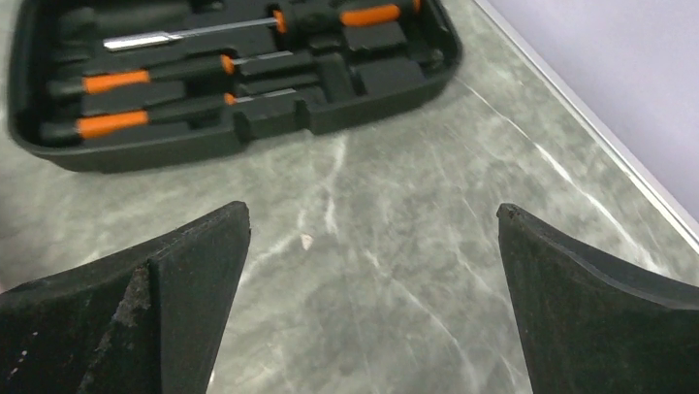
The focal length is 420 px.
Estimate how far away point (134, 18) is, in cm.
27.5
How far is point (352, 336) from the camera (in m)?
0.201
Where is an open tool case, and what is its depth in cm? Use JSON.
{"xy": [231, 54], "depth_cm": 26.0}
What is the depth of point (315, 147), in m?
0.256
